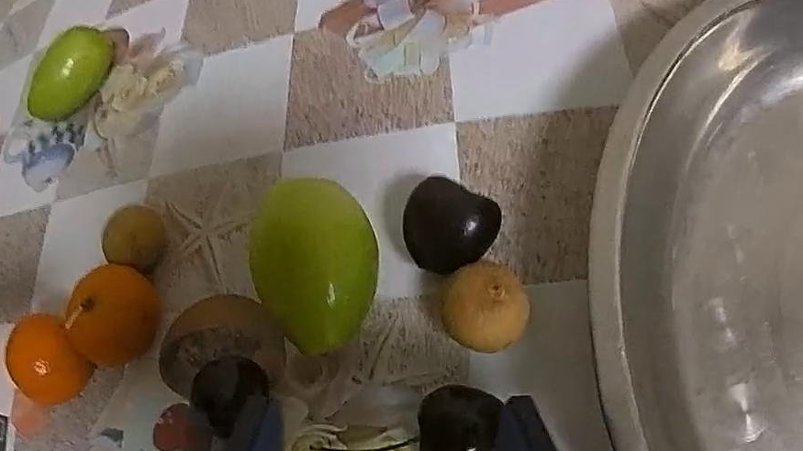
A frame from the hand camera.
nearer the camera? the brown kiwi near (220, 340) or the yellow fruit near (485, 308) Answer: The closer one is the yellow fruit.
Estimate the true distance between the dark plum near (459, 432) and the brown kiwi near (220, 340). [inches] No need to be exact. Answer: It's about 4 inches.
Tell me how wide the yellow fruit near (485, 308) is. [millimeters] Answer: About 25 millimeters across.
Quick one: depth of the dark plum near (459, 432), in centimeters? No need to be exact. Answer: About 14 centimeters.
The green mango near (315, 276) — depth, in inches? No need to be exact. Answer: Depth: 6 inches.
